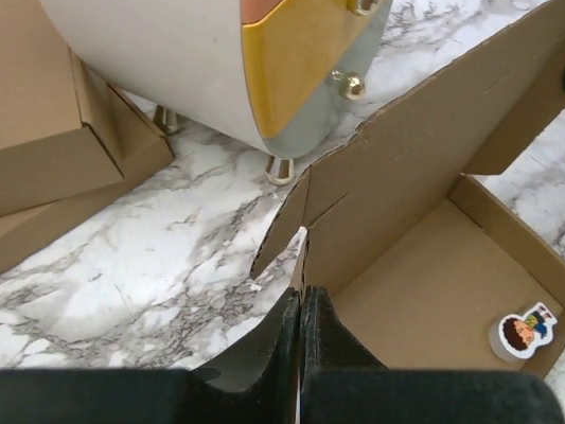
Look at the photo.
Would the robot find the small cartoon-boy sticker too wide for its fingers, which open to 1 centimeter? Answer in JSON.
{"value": true}
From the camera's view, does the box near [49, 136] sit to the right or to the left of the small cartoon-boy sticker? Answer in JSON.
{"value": "left"}
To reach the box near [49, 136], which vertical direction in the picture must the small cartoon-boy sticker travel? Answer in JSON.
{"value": "up"}
